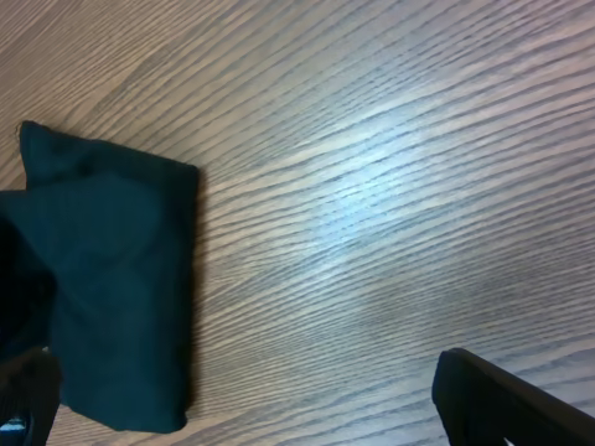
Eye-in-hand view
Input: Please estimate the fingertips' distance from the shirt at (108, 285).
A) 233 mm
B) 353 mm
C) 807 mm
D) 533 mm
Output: A
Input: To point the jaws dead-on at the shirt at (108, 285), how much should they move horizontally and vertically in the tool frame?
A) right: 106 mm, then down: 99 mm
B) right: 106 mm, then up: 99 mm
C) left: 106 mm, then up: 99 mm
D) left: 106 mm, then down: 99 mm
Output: D
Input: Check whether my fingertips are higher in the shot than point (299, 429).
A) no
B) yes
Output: B
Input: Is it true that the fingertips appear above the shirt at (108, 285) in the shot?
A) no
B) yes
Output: A
